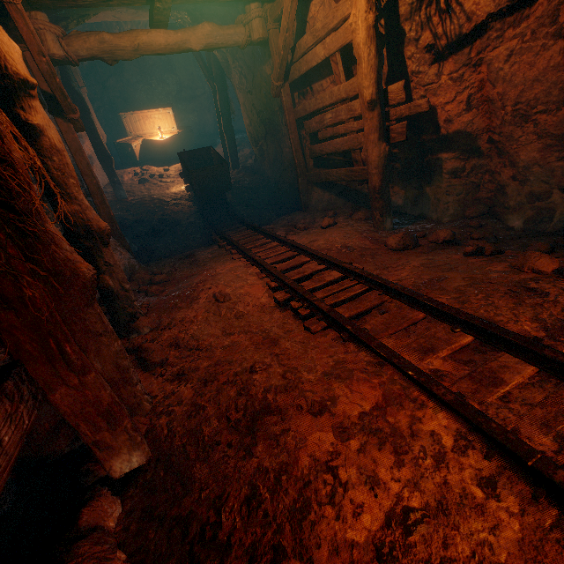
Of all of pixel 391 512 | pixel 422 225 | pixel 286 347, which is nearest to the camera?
pixel 391 512

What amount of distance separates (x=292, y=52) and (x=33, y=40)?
162 inches

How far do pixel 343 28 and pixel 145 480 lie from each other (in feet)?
19.4

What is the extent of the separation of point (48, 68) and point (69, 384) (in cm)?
484

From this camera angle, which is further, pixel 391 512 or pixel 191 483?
pixel 191 483

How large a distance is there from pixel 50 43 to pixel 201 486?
20.4ft

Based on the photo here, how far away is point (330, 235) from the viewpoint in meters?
4.78

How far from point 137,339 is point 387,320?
261 centimetres

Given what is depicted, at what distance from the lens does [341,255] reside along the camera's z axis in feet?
13.5

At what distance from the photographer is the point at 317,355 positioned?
218 cm

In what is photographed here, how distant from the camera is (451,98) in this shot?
376 cm

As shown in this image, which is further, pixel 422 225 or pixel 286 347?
pixel 422 225

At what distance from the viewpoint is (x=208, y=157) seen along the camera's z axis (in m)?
8.41

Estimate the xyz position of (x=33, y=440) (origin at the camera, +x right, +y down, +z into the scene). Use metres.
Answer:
(-1.71, 1.09, 1.94)

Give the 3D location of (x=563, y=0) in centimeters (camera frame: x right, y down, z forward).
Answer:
(257, -257, 257)

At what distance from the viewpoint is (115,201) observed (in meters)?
9.52

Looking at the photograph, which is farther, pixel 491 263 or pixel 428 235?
pixel 428 235

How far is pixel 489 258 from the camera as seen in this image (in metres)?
2.99

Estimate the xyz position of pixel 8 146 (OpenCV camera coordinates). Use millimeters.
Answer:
(-1304, -645, 1344)

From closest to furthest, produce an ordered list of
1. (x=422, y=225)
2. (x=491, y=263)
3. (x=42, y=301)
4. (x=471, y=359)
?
(x=42, y=301) → (x=471, y=359) → (x=491, y=263) → (x=422, y=225)

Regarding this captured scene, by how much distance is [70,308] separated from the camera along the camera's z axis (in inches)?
67.7

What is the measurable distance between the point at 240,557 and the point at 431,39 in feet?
17.7

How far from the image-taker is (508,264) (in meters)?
2.70
